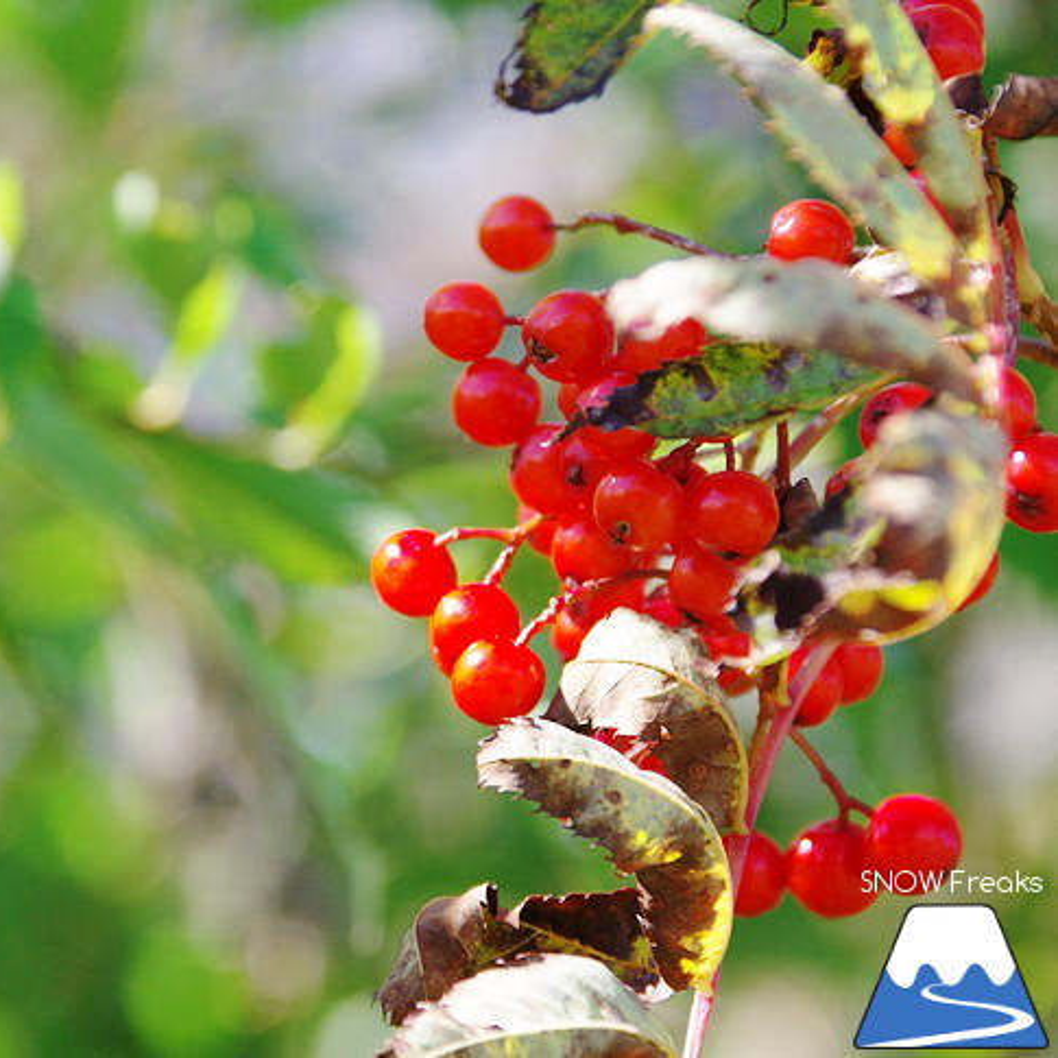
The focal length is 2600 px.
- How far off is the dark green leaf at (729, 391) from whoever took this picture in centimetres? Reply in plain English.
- The dark green leaf at (729, 391) has a depth from the camera of 23.7 centimeters.
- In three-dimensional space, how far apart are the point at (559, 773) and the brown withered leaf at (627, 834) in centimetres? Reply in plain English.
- The point at (559, 773) and the brown withered leaf at (627, 834) are 0.9 centimeters apart.
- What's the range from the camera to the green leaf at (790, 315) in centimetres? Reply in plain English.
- Relative to the camera, the green leaf at (790, 315) sits at a depth of 21.0 centimeters.
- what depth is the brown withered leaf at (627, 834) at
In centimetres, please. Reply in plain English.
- The depth of the brown withered leaf at (627, 834) is 24.0 centimeters.
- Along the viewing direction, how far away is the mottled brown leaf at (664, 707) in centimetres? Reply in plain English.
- Measured from the camera, the mottled brown leaf at (664, 707) is 24.6 centimeters away.
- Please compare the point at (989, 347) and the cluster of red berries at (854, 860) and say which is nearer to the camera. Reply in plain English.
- Between the point at (989, 347) and the cluster of red berries at (854, 860), the lens is nearest to the point at (989, 347).
